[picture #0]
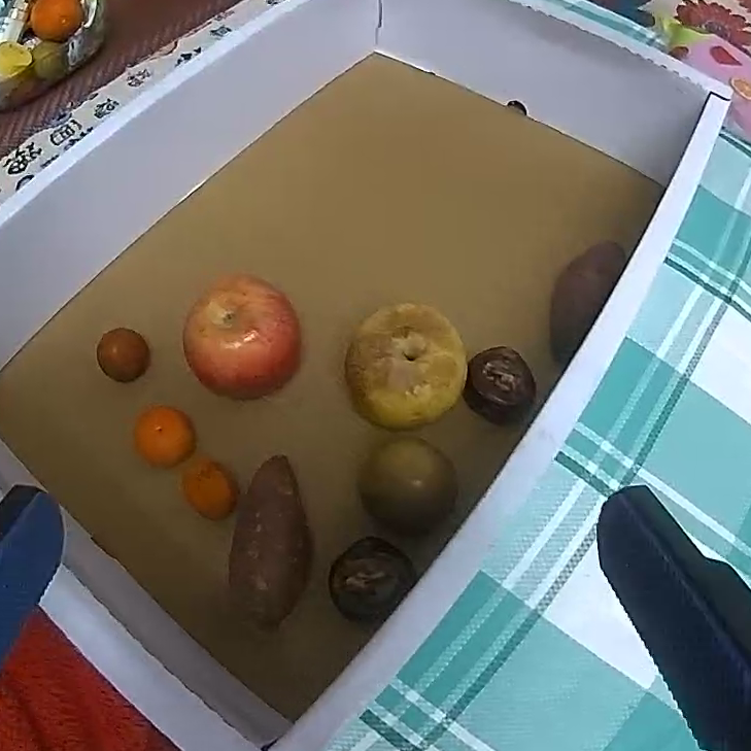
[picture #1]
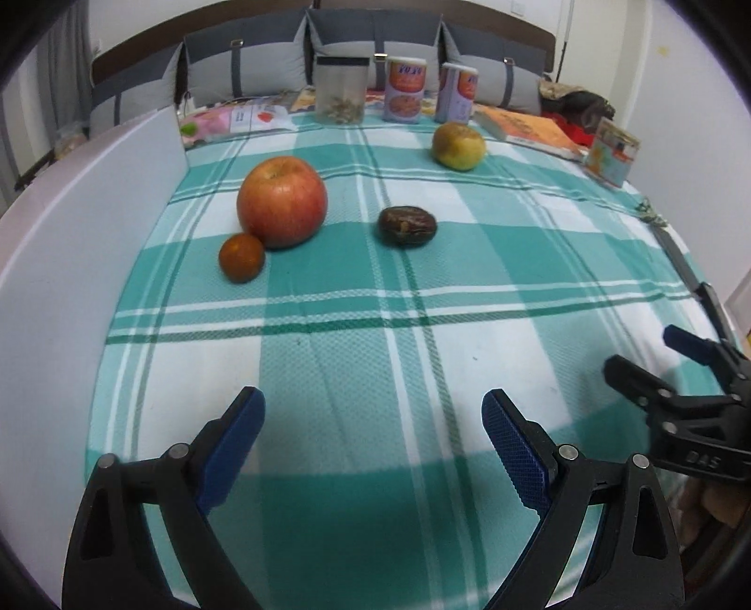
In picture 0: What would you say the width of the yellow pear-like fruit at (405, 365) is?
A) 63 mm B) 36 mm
A)
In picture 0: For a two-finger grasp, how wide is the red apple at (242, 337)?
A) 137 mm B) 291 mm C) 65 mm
C)
